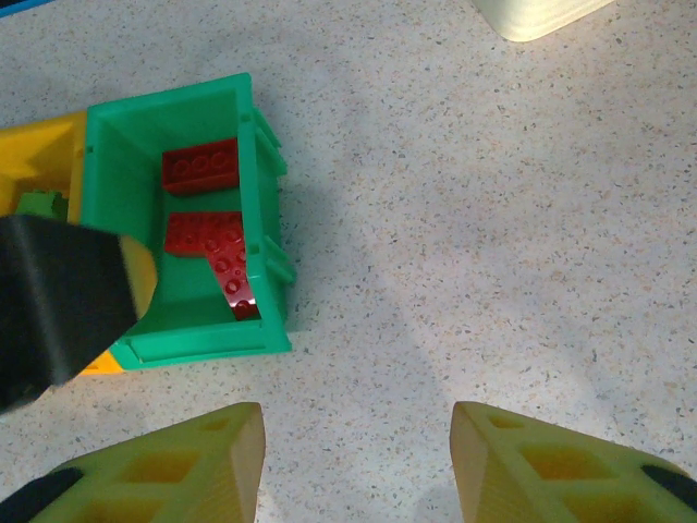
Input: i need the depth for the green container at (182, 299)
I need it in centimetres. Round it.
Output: 33 cm.
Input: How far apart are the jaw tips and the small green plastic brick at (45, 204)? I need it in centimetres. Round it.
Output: 36 cm.
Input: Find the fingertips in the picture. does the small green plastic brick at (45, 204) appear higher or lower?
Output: Higher.
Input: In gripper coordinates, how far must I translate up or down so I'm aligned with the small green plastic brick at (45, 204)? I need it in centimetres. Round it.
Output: 3 cm down.
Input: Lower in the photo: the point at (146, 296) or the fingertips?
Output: The fingertips.
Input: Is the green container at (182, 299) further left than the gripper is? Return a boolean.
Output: True
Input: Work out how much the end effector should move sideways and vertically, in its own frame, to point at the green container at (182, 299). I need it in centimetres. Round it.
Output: 13 cm left; 10 cm down.
